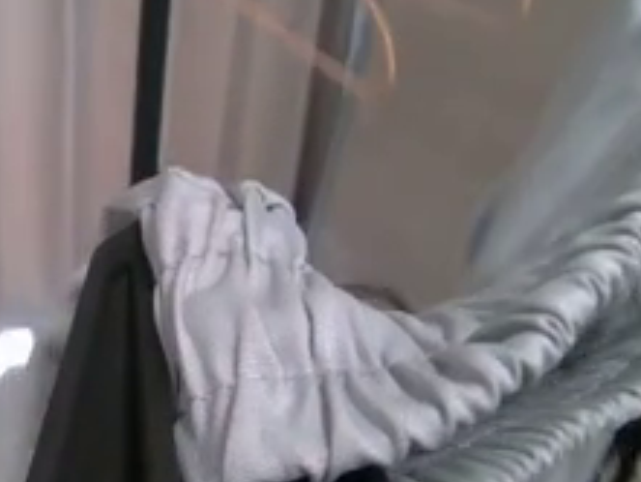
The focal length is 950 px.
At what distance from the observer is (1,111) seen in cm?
141.8

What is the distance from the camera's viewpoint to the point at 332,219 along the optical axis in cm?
179.8

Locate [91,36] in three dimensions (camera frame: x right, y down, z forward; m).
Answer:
(-0.367, -0.331, 1.493)

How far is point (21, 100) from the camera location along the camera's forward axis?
1435mm

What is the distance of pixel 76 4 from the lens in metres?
1.44

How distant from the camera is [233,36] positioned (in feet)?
5.79

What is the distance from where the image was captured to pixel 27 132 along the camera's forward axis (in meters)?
1.47

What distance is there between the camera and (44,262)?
1.62 metres

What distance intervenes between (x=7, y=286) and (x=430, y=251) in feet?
2.42

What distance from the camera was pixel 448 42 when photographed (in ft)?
5.32

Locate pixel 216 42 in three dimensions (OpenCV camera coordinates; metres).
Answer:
(-0.193, -0.361, 1.736)

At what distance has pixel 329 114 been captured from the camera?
1789mm

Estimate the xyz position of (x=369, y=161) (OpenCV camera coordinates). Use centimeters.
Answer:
(7.8, -13.8, 173.3)
